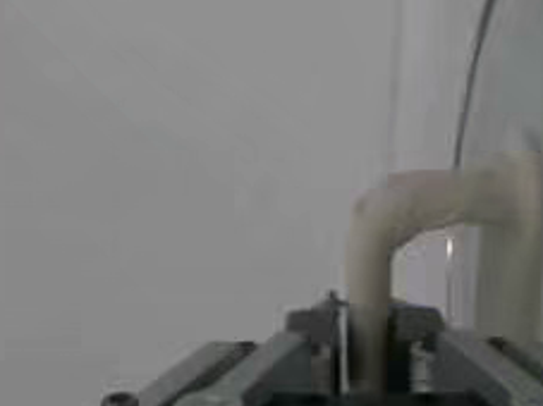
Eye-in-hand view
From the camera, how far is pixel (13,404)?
517 mm
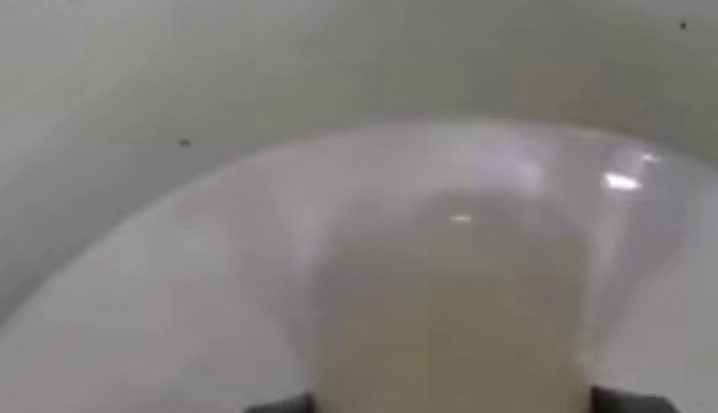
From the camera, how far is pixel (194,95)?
264 mm
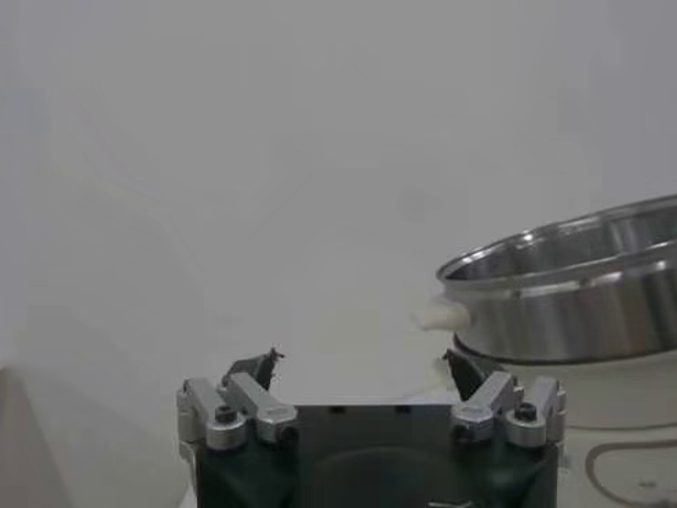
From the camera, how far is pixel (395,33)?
582 mm
